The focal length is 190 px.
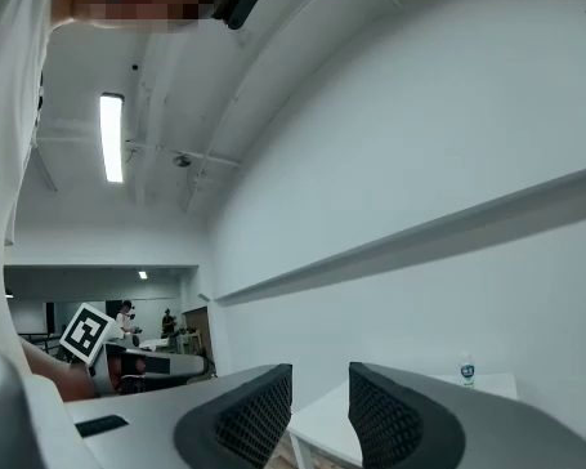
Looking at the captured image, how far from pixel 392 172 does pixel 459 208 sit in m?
0.383

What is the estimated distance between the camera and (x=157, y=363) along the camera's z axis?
0.194 meters

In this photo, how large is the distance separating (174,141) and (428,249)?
2.993 m

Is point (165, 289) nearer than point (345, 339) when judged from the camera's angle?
No

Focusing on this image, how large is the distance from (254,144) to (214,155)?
55.9 centimetres

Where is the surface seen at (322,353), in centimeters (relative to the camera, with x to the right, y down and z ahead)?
(21.5, 91.1, 130.8)

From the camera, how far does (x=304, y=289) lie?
1.576 m

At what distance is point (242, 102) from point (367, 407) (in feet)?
7.942

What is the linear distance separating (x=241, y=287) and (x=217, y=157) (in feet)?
5.631

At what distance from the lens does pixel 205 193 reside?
340.3cm

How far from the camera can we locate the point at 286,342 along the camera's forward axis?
169.9 centimetres

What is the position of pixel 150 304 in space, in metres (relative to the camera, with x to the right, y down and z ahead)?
(-4.149, 1.831, 4.783)

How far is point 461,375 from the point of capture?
438 mm

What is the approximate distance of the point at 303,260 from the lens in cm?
138.3

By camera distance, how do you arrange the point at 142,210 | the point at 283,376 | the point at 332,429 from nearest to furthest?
the point at 283,376
the point at 332,429
the point at 142,210

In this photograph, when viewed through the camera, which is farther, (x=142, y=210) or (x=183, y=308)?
(x=183, y=308)

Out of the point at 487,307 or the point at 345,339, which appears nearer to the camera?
the point at 487,307

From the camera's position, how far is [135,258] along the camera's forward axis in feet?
9.323

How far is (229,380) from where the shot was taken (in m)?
0.080

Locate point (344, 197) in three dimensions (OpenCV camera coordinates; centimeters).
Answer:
(30.3, -22.5, 115.1)

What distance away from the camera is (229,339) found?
3.010 metres

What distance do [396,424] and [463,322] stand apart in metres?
0.984

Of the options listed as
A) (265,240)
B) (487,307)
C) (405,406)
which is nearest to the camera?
(405,406)
